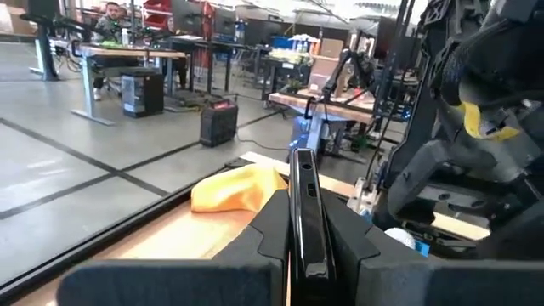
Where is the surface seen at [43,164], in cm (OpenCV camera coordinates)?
(-182.7, 7.0, 216.0)

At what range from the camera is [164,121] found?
366.8 centimetres

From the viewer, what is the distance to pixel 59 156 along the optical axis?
7.601 ft

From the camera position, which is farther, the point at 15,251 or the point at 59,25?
the point at 59,25

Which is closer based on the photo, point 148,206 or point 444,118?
point 444,118

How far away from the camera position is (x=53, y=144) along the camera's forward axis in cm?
252.1

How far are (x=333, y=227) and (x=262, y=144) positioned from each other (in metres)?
3.269

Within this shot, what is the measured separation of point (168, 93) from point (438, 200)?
476.5 centimetres

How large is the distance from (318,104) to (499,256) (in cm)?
207.9

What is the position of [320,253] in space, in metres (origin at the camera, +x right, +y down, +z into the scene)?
(0.012, 0.026, 0.073)

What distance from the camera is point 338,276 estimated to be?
0.073 m

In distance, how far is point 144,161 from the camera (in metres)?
2.486

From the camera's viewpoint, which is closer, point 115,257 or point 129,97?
point 115,257

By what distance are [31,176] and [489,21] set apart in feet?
8.648

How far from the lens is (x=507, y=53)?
7.28 inches

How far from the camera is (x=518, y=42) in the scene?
0.179 meters

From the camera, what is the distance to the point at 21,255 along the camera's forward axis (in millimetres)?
1337
